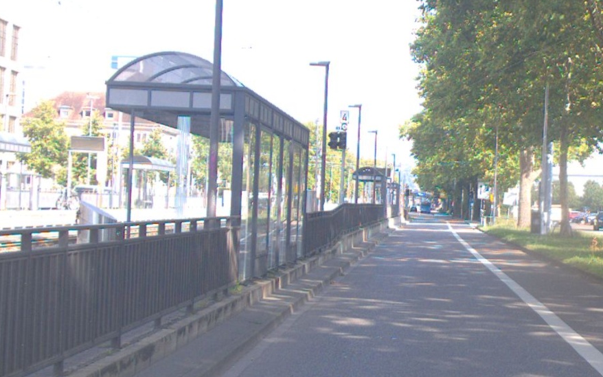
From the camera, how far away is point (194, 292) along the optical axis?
11810mm

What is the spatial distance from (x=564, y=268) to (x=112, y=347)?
19494 mm

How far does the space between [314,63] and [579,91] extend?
24071 millimetres

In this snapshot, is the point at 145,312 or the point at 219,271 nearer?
the point at 145,312

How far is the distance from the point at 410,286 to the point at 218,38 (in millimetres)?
8073

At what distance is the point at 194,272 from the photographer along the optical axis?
11.9 meters

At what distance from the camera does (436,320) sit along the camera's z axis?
1456cm

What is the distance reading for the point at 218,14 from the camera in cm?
1387

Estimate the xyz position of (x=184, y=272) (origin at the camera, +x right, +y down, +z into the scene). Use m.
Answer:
(-1.16, 0.80, 11.35)

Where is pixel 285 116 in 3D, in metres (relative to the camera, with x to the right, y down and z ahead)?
(-0.26, -1.17, 19.02)

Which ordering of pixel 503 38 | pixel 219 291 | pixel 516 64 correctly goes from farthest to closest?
pixel 516 64 > pixel 503 38 > pixel 219 291

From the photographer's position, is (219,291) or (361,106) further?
(361,106)

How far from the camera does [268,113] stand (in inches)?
671

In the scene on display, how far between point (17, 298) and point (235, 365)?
164 inches

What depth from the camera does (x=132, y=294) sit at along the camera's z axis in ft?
30.8

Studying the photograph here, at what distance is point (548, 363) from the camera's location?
10.5m

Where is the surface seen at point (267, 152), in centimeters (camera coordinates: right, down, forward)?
(-50, -53, 1705)

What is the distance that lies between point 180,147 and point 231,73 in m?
1.27

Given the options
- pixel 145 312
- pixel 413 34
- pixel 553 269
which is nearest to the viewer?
pixel 145 312

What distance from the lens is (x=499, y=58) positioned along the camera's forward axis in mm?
43841

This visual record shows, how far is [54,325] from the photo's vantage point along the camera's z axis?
294 inches

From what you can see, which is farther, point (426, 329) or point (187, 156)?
point (187, 156)

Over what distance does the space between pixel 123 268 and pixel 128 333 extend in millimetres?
980
